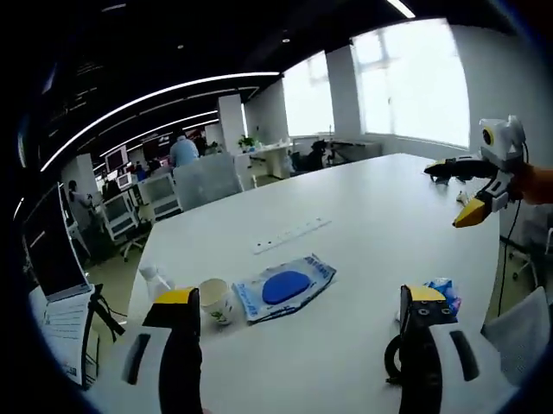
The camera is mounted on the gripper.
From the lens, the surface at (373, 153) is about 2.31 m away.
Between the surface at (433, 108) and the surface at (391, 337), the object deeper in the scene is the surface at (433, 108).
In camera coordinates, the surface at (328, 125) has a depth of 3.23 m.
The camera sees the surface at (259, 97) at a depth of 4.99 m.
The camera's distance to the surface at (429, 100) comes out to 1.45 m.
